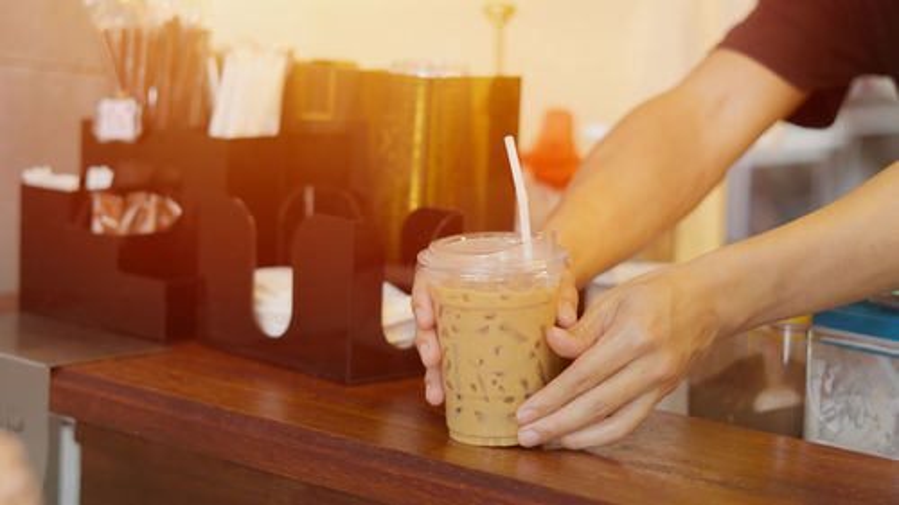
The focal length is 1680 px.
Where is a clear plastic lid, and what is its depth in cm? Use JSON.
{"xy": [495, 254], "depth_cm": 107.3}
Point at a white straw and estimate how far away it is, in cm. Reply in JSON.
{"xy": [518, 193], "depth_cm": 106.9}
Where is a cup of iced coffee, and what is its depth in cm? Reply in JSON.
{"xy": [493, 327], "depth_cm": 106.8}
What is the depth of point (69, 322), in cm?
143.6
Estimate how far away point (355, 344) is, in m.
1.26
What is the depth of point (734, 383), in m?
1.26
